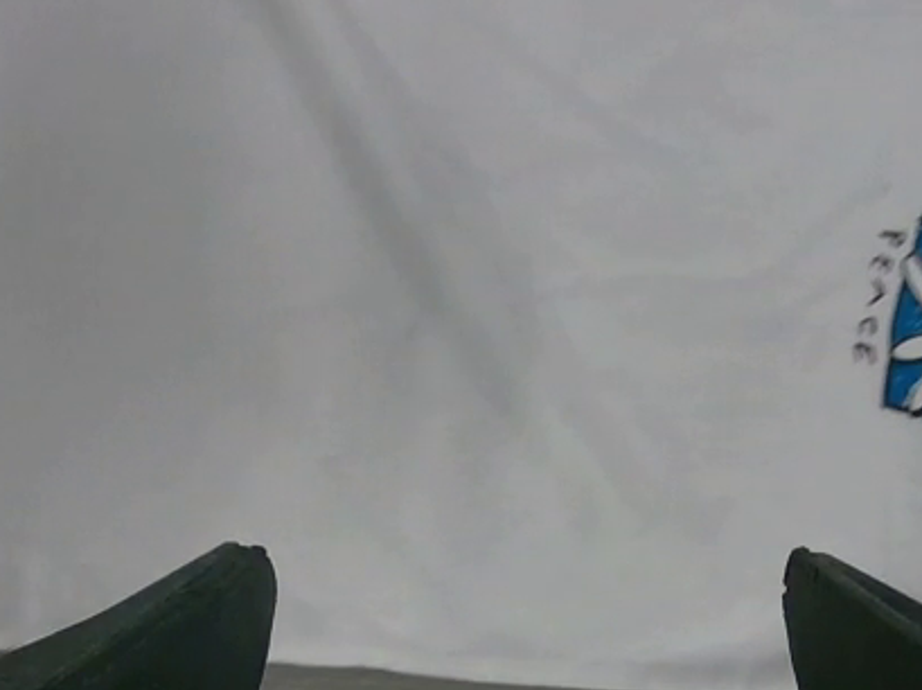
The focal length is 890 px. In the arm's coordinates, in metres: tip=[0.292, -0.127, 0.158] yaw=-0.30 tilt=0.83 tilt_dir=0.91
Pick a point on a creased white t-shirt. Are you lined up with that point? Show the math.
Creased white t-shirt: at (533, 273)
Spot straight below the gripper: (375, 473)
Offset right in the image ≈ 0.049 m
Offset up in the image ≈ 0.061 m
Image right, in the arm's axes = (cos(yaw), sin(yaw)) = (cos(-0.30), sin(-0.30)) = (0.955, -0.296)
Image up, in the arm's axes = (-sin(yaw), cos(yaw)) = (0.296, 0.955)
Move = offset right × image right + offset up × image up = 0.049 × (0.955, -0.296) + 0.061 × (0.296, 0.955) = (0.065, 0.044) m
New position = tip + move = (0.292, -0.127) + (0.065, 0.044) = (0.357, -0.083) m
Distance to move = √(0.065² + 0.044²) = 0.078 m
Lined up (within 0.02 m)? 0.078 ≥ 0.02, so no
